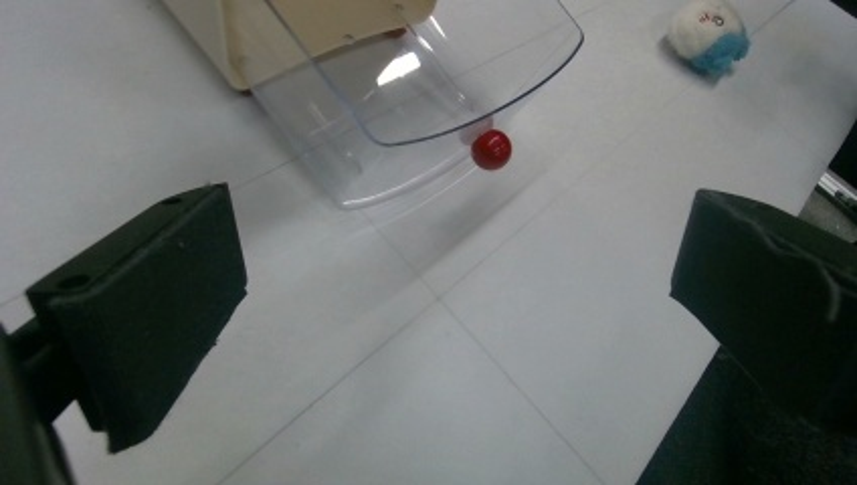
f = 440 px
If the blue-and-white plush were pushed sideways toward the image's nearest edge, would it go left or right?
right
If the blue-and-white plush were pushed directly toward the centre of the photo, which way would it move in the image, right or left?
left
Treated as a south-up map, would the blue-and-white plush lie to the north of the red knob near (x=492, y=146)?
no
